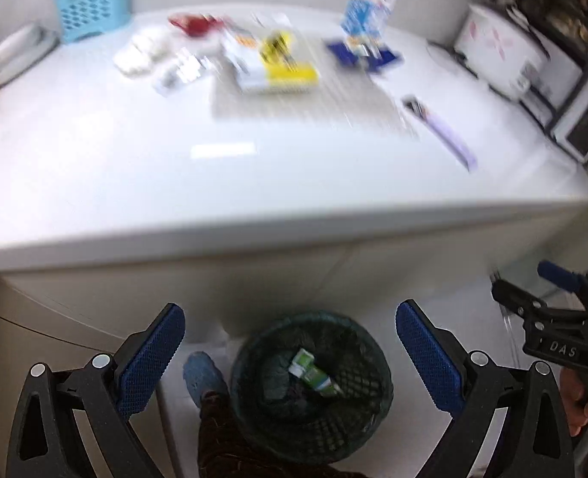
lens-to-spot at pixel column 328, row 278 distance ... 344 mm
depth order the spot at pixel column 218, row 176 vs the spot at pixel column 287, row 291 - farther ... The spot at pixel column 287, row 291
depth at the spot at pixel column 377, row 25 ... 319 mm
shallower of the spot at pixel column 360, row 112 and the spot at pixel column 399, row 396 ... The spot at pixel column 360, row 112
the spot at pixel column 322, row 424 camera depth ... 460 mm
